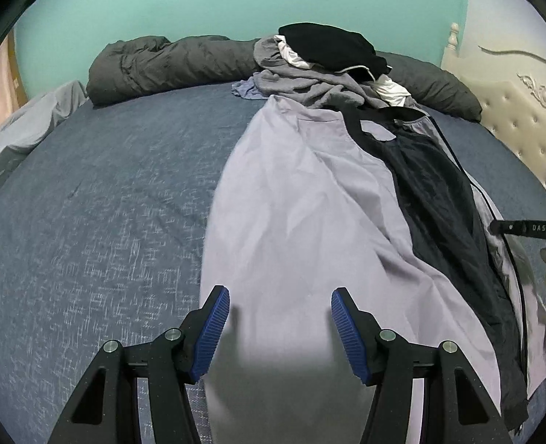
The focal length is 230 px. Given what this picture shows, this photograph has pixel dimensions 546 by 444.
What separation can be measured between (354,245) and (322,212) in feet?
0.138

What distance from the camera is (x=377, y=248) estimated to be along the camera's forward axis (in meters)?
0.181

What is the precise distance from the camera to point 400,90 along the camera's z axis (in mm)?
546

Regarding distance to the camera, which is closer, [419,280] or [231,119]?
[419,280]

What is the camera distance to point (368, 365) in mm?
61

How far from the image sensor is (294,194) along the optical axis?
0.209m

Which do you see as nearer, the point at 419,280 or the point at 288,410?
the point at 288,410

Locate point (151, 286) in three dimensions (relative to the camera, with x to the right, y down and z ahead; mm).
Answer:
(-118, 61, 189)

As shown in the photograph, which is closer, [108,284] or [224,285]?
[224,285]

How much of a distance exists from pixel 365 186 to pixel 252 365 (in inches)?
8.66

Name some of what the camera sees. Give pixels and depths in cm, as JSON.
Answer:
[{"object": "grey bolster", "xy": [162, 66], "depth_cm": 54.4}, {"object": "blue bed", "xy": [95, 208], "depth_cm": 25.3}]

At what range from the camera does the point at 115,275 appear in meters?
0.190

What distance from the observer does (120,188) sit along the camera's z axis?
0.928ft

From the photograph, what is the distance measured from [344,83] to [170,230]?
54.3 cm

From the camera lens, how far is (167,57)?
53.6 cm

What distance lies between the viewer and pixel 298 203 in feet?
0.662

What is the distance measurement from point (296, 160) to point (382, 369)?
0.220 m

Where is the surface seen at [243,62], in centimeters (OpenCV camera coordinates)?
(-9.8, -52.1, 59.4)
